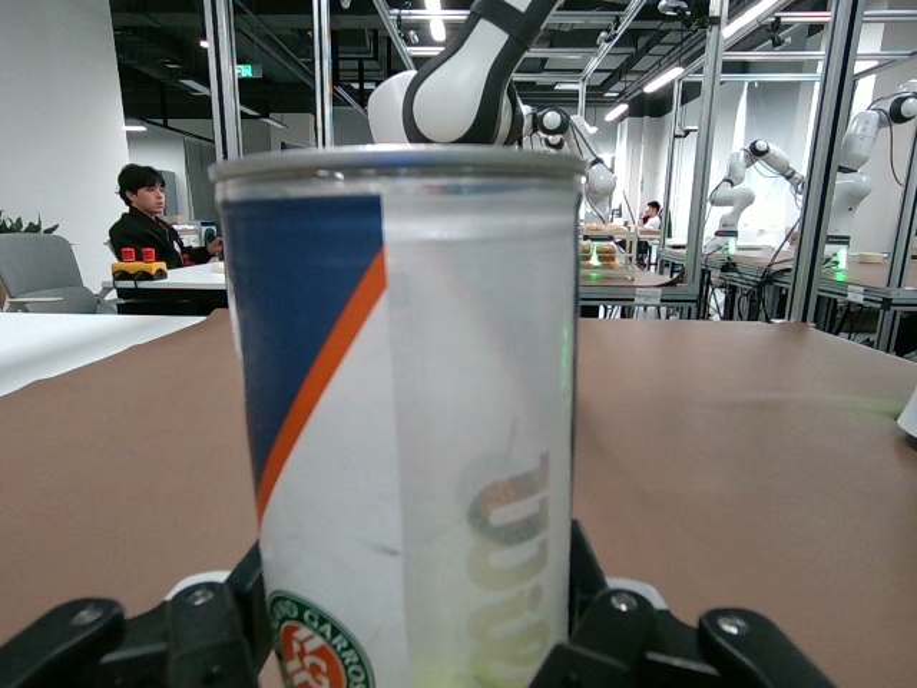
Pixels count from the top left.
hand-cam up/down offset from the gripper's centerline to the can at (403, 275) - 8.0 centimetres up
